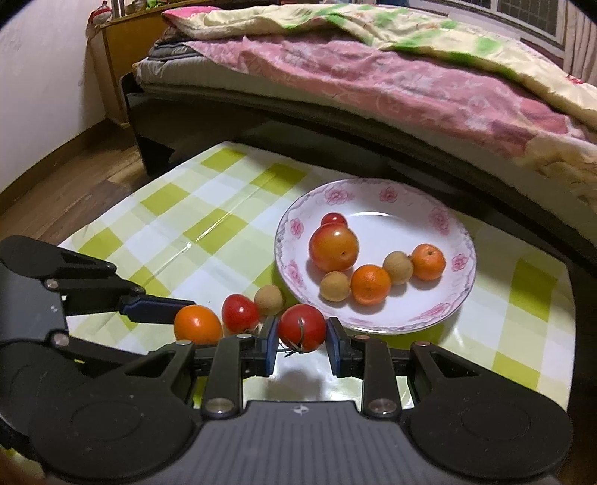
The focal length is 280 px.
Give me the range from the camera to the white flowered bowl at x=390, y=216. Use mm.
286 mm or so.

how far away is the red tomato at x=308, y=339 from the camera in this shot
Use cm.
It's 13.4 cm away.

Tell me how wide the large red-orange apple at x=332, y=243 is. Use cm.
Approximately 4.1 cm.

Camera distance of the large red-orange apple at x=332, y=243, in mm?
About 223 mm from the camera.

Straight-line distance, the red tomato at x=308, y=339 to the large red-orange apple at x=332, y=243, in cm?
Close to 10.5 cm.

